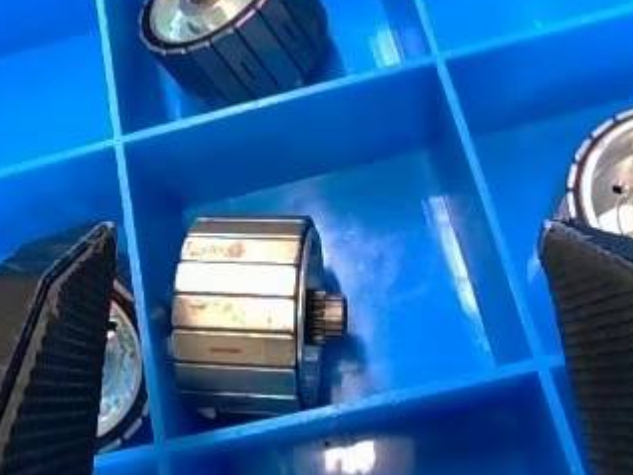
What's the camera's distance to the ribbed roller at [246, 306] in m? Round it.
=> 0.12 meters
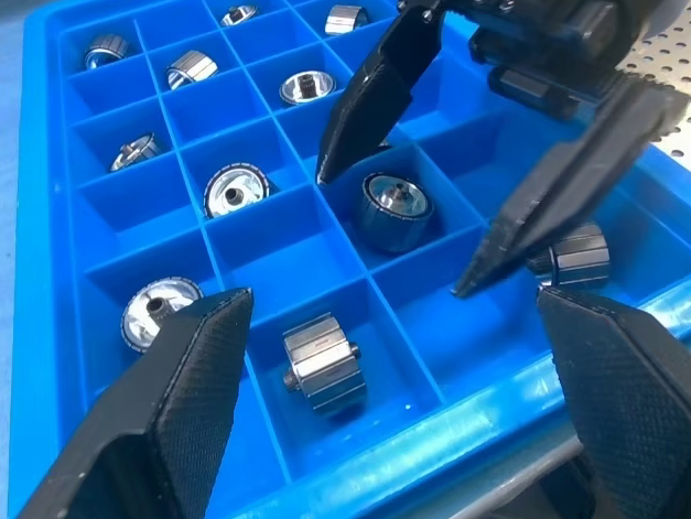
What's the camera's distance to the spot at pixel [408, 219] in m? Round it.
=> 0.19 meters
